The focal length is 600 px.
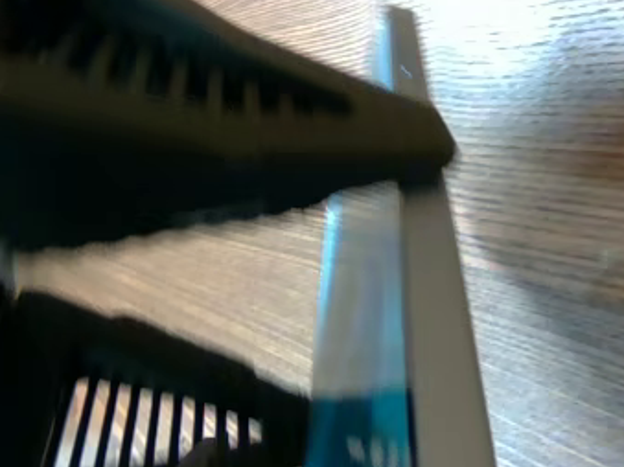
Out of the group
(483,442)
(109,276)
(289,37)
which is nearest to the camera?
(483,442)

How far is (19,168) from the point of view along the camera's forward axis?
5.4 cm

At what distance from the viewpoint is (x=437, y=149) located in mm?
81

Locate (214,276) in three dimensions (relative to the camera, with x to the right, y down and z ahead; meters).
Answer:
(-0.056, 0.025, 0.342)

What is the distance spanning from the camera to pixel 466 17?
0.193 meters

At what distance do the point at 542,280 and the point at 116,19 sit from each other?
13.7 centimetres

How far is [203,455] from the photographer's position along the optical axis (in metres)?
0.083

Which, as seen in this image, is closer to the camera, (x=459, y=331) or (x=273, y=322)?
(x=459, y=331)

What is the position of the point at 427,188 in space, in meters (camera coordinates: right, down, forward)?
(0.016, -0.006, 0.083)

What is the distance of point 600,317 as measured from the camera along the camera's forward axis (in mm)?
160

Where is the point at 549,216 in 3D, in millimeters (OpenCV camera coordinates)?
(68, -5, 171)

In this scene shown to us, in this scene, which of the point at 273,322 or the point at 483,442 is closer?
the point at 483,442

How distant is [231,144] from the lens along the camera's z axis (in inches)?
2.58

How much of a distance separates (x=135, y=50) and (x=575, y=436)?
15.3 cm

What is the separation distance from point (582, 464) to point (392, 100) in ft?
0.433

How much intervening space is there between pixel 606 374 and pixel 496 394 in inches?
1.49

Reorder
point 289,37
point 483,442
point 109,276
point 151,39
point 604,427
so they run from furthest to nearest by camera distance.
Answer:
point 109,276 → point 289,37 → point 604,427 → point 151,39 → point 483,442

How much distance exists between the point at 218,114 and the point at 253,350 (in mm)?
254

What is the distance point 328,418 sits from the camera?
0.364 ft

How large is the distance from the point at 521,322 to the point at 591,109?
0.064 meters

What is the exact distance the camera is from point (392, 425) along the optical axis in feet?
0.242

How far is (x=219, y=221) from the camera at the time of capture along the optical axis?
0.070 m

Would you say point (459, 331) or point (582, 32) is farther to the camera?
point (582, 32)
